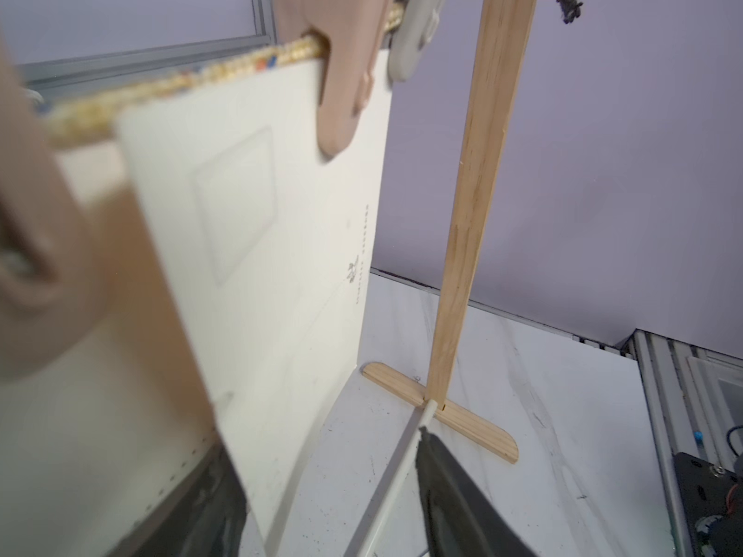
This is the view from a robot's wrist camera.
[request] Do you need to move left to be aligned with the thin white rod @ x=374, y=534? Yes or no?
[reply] no
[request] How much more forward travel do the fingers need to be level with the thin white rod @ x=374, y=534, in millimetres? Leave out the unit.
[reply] 123
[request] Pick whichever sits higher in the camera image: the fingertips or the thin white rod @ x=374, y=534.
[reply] the fingertips
